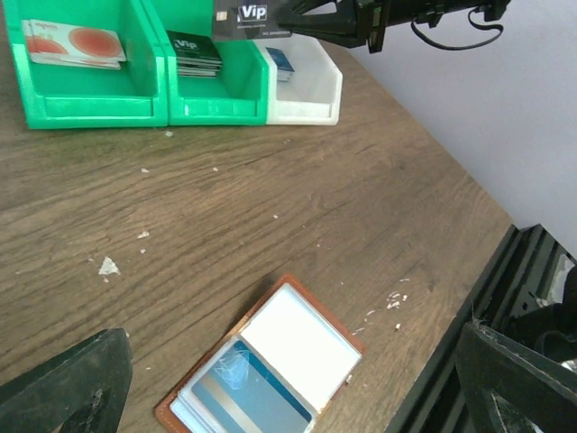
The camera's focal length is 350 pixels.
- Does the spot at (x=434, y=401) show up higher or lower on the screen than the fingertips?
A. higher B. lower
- B.
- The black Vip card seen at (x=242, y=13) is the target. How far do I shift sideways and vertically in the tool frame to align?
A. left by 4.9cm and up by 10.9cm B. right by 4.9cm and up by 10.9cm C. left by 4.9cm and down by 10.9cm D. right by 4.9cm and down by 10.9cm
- A.
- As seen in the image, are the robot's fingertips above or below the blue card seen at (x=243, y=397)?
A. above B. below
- A.
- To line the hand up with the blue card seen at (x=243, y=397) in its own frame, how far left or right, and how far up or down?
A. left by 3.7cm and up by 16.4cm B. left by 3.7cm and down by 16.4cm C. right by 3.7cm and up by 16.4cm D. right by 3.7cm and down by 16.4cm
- B.
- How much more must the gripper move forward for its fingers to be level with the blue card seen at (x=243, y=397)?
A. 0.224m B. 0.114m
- B.
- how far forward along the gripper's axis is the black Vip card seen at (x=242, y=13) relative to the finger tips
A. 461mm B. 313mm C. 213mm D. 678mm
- B.
